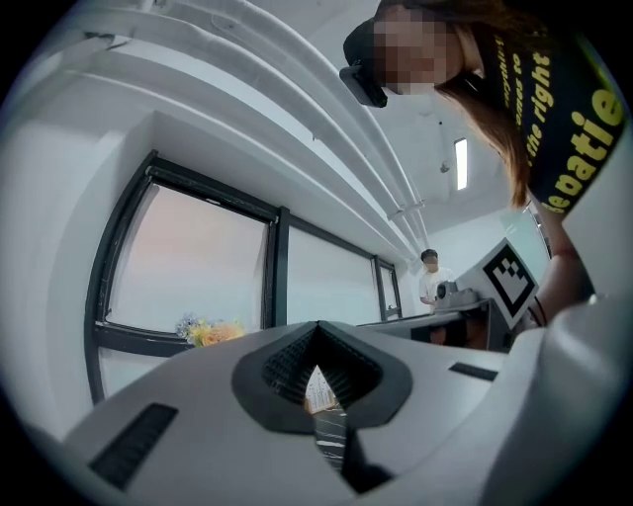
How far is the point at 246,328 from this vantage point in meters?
0.697

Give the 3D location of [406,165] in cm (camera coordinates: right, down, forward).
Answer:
(160.7, -150.4, 220.1)

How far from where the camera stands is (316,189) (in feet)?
3.264

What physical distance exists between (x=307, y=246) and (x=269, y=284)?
0.499 m

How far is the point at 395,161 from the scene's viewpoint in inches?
34.92

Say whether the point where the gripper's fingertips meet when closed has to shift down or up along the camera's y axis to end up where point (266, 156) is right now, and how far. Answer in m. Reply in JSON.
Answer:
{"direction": "up", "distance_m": 0.570}

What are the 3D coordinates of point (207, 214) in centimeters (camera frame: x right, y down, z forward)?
(-58.3, -18.7, 68.5)

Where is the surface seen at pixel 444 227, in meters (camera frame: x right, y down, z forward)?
(3.044, -0.518, 2.848)

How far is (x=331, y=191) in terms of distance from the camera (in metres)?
1.178

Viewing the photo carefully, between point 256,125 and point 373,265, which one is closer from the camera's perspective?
point 256,125

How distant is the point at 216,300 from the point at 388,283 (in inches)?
98.98

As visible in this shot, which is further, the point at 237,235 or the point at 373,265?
the point at 373,265

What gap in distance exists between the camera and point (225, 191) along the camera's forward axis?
0.775 metres

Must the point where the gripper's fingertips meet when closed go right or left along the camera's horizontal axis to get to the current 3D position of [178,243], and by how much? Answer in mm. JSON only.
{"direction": "left", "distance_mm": 659}

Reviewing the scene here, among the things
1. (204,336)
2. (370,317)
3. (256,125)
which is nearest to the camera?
(204,336)

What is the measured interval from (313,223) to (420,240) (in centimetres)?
245.2

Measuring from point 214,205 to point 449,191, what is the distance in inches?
171.29

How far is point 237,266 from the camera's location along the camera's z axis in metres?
0.757

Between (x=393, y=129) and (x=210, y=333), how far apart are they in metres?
2.706

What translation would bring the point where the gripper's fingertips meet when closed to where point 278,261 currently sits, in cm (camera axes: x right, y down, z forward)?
(-23.6, 1.9, 78.0)

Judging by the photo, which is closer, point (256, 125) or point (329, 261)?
point (256, 125)

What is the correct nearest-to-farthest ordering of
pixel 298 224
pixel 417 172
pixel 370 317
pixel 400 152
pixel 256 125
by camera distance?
pixel 256 125, pixel 298 224, pixel 370 317, pixel 400 152, pixel 417 172

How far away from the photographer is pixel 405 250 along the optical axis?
2.572 m

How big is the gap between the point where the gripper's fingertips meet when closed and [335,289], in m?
1.275

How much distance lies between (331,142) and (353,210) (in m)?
0.765

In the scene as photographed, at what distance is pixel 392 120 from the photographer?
1.504m

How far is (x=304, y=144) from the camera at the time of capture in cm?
82.5
